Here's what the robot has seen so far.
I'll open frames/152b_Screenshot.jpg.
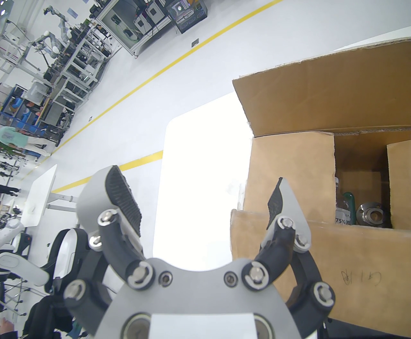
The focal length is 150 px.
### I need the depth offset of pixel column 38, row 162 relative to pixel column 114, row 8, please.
2.49 m.

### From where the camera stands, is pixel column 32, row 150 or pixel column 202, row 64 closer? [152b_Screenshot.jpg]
Pixel column 202, row 64.

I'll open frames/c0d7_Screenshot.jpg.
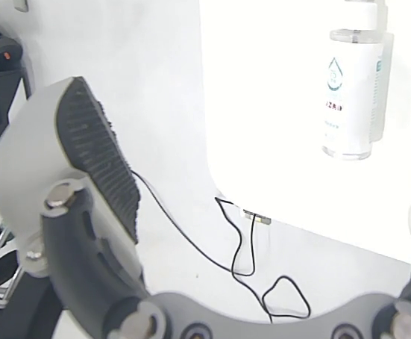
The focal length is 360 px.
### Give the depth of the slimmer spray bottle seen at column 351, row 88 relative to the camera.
0.23 m.

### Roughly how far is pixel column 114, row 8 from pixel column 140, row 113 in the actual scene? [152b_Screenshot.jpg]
2.04 m.

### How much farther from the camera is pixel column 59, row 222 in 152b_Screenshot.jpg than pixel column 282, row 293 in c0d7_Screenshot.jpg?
1.15 m.

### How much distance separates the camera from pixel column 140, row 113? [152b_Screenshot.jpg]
2.16 m.

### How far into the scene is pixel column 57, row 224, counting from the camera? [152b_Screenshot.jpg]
2.46 m.

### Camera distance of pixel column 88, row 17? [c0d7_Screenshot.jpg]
1.37 m.

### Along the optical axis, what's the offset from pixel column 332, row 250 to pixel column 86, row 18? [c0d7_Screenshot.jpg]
0.27 m.

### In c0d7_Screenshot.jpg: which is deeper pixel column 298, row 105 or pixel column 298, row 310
Pixel column 298, row 310.

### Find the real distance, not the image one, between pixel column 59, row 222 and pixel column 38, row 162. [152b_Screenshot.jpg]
4.06 m.

